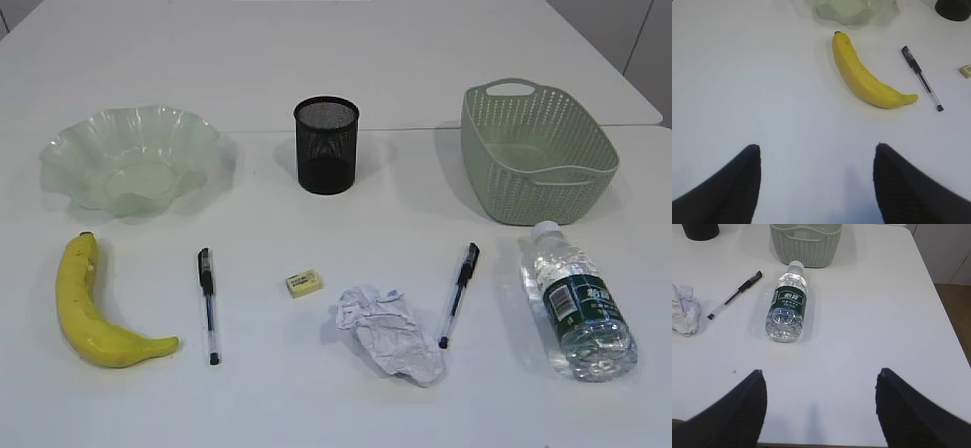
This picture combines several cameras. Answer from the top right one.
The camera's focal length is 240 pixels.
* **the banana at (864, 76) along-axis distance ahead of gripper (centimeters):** 27.6
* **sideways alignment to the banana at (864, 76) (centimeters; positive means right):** +7.9
